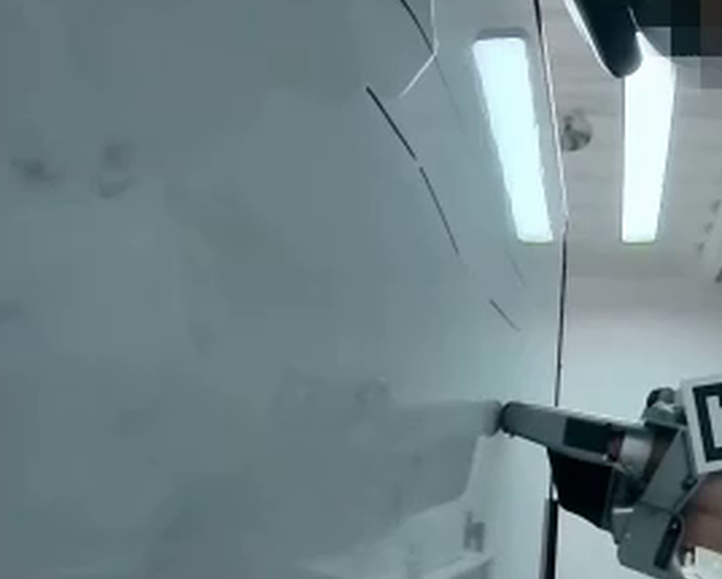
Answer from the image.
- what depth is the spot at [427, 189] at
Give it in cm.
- 17.0 cm.
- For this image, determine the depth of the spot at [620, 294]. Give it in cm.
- 245.7 cm.
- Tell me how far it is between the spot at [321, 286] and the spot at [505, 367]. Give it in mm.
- 211 mm.
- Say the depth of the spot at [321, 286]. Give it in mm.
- 113 mm.
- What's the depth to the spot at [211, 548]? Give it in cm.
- 7.4 cm.
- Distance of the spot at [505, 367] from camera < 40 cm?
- Yes.
